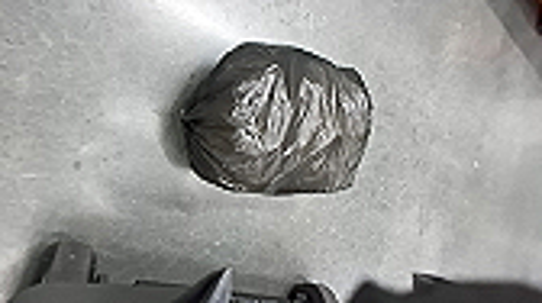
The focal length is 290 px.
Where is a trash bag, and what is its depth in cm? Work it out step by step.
Position in the image: (279, 114)
Edges: (182, 117), (369, 117)
Size in pixels = 369 − 182 = 187 px
True size ≈ 32.7 cm
Depth = focal length × true size / size in pixels = 290 × 32.7 / 187 = 50.7 cm
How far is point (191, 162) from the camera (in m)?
0.521
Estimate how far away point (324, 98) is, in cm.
50.5
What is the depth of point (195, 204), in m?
0.636
